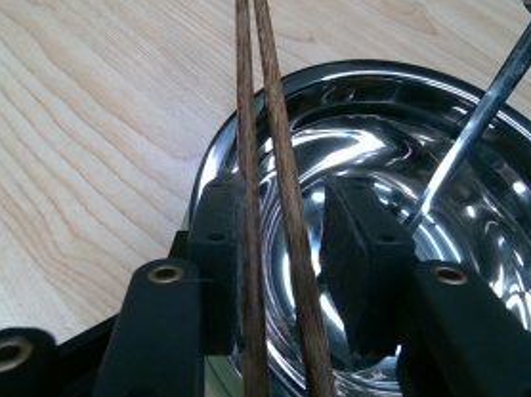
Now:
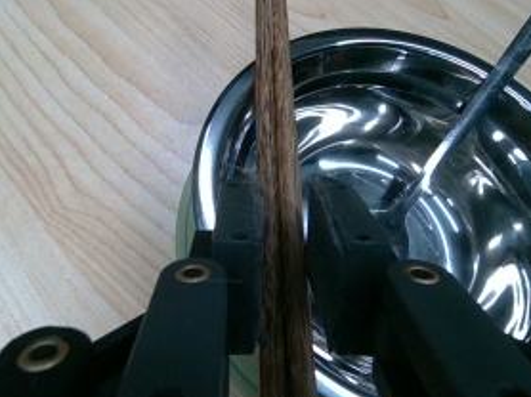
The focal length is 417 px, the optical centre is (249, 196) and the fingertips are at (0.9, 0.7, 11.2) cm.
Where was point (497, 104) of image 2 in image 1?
[491, 129]
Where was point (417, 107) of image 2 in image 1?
[413, 136]
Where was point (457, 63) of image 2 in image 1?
[450, 91]
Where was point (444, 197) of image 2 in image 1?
[443, 224]
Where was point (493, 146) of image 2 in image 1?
[490, 171]
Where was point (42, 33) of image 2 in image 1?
[32, 74]
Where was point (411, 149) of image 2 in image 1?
[409, 178]
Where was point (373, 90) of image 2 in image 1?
[369, 120]
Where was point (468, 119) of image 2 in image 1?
[464, 146]
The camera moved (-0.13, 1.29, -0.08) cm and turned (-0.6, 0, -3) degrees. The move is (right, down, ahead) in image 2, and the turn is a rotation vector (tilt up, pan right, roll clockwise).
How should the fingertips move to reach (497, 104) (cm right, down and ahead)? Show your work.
Match in image 1: (491, 129)
Lens distortion: small
Corrected for the turn = (491, 129) rotated by (0.6, 0, 3) degrees = (495, 137)
Parallax in y = 137 - 104 = 33 px
Pixels from centre = 137 - 196 = -59 px
Depth = (focal length · move down - pixels from centre · move ahead) / parallax = (417 · 1.29 - (-59) · (-0.08)) / 33 = (537.93 - 4.72) / 33 = 533.21 / 33 = 16.2 cm
Right of the camera = (x - centre x) · depth / focal length = (497 - 249) · 16.2 / 417 = 9.6 cm
Down from the camera = (y - centre y) · depth / focal length = (104 - 196) · 16.2 / 417 = -3.6 cm
Offset = (right, down, depth) - fingertips = (9.6, -3.6, 16.2) - (0.9, 0.7, 11.2) = (8.7, -4.3, 5.0) cm
Between the fingers? no
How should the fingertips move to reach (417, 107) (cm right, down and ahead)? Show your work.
Match in image 1: (413, 136)
Lens distortion: small
Corrected for the turn = (413, 136) rotated by (0.6, 0, 3) degrees = (416, 140)
Parallax in y = 140 - 107 = 33 px
Pixels from centre = 140 - 196 = -56 px
Depth = (focal length · move down - pixels from centre · move ahead) / parallax = (417 · 1.29 - (-56) · (-0.08)) / 33 = (537.93 - 4.48) / 33 = 533.45 / 33 = 16.2 cm
Right of the camera = (x - centre x) · depth / focal length = (417 - 249) · 16.2 / 417 = 6.5 cm
Down from the camera = (y - centre y) · depth / focal length = (107 - 196) · 16.2 / 417 = -3.5 cm
Offset = (right, down, depth) - fingertips = (6.5, -3.5, 16.2) - (0.9, 0.7, 11.2) = (5.6, -4.2, 5.0) cm
Between the fingers? no
